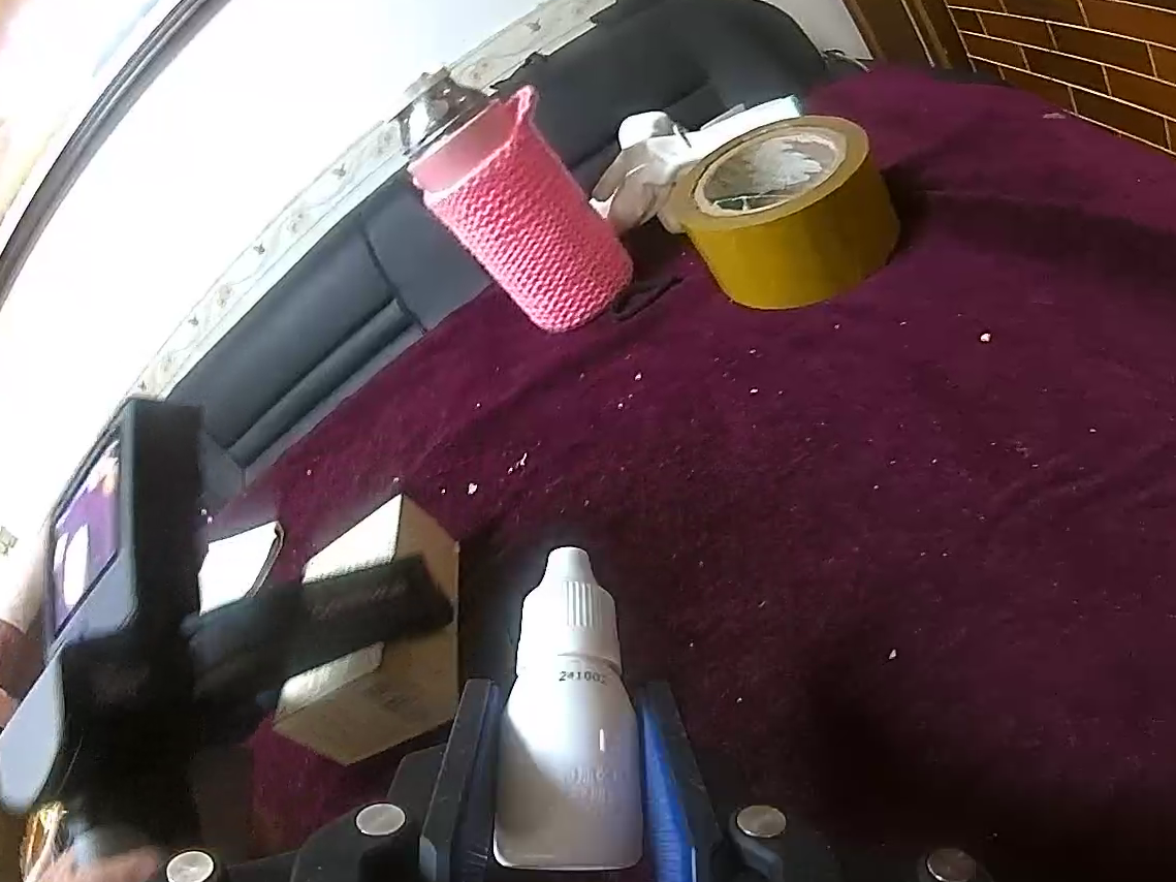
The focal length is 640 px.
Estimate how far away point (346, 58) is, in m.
1.133
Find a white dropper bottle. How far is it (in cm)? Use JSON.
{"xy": [567, 779], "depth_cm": 10.0}
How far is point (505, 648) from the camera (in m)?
0.252
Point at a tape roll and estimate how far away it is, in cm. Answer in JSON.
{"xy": [790, 215], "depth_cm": 23.6}
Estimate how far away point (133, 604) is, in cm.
13.0
